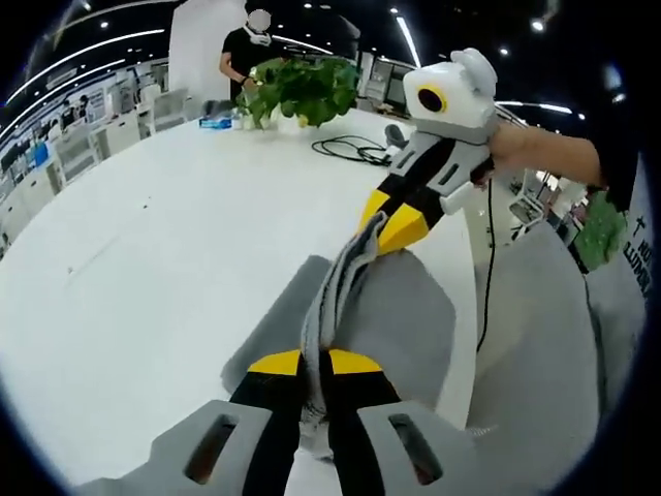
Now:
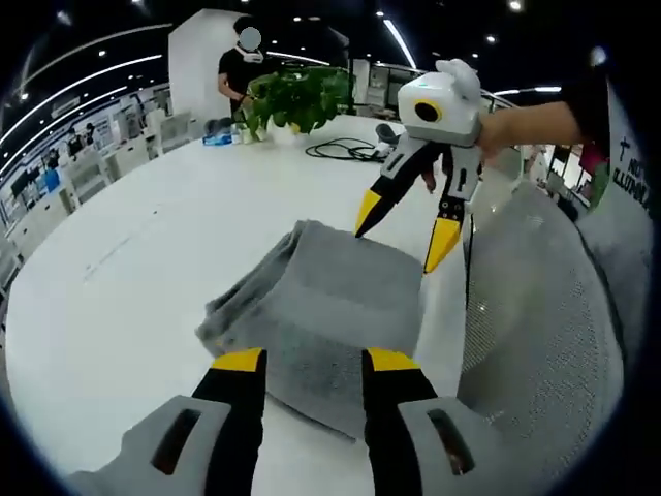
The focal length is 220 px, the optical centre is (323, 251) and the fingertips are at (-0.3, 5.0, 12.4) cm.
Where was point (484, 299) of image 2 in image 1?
[493, 325]
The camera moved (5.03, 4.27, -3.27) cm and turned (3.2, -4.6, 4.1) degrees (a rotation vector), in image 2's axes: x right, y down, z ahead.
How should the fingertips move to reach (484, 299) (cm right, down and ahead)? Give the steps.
In image 1: (493, 325)
Lens distortion: too large to triangulate
Depth by eye ≈ 24.1 cm
Right of the camera ≈ 22.7 cm
Down from the camera ≈ 6.7 cm
From the fingertips = (right, down, depth) − fingertips = (22.7, 6.7, 24.1) − (-0.3, 5.0, 12.4) = (23.0, 1.7, 11.7) cm
Between the fingers? no
